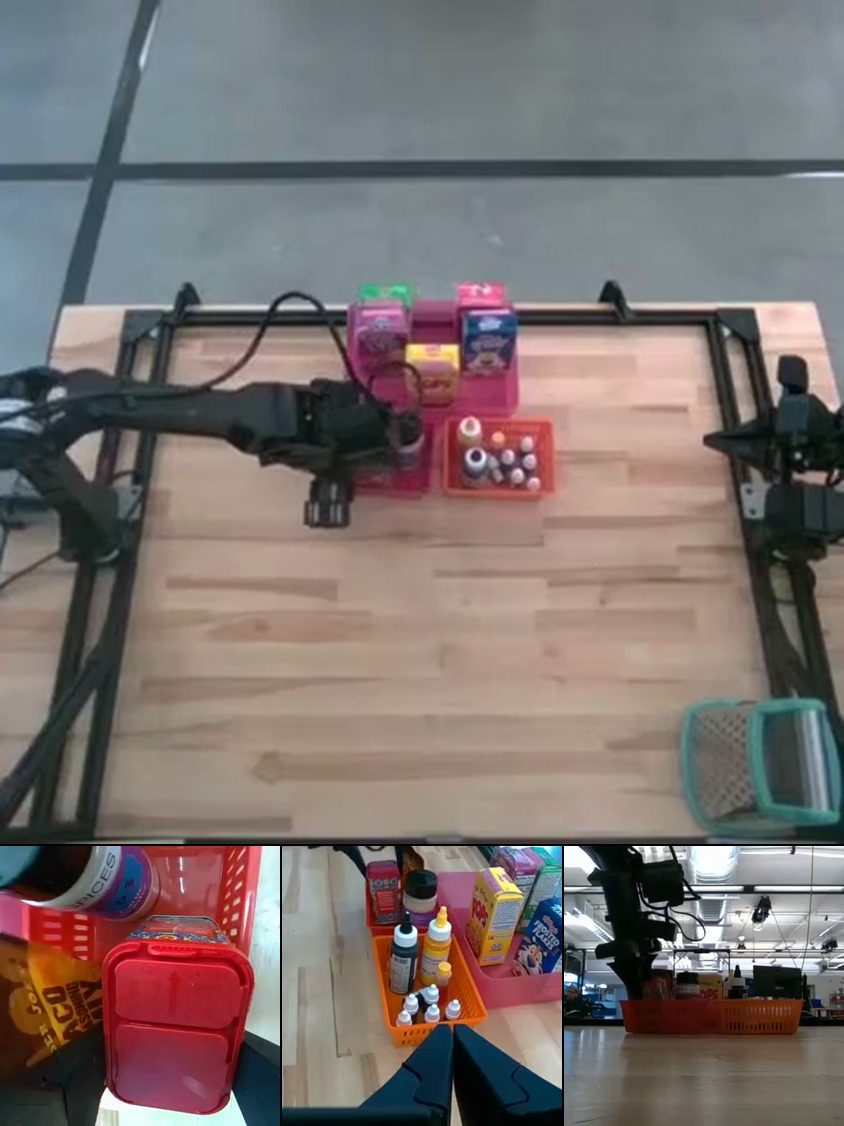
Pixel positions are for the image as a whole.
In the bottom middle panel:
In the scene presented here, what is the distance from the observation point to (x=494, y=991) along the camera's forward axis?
41.7 cm

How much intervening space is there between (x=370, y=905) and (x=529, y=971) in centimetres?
24.6

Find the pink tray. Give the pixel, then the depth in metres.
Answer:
[550, 982], 0.427 metres

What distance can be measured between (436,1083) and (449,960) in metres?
0.384

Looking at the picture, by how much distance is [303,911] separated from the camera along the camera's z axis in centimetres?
55.0

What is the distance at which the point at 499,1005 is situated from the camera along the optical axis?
0.445m

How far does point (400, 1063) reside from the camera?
381 mm

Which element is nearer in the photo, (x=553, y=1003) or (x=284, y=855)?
(x=553, y=1003)

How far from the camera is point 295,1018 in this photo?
407 millimetres

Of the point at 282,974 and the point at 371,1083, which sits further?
the point at 282,974

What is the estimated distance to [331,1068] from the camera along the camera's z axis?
1.209 feet

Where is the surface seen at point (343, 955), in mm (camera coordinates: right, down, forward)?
(-117, -46, 492)

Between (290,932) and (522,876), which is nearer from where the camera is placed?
(522,876)

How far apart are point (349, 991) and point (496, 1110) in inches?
15.65

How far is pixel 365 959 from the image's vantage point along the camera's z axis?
49.0cm

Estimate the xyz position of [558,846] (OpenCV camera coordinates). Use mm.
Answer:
(1222, -1247, 2908)

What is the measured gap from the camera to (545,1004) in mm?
462
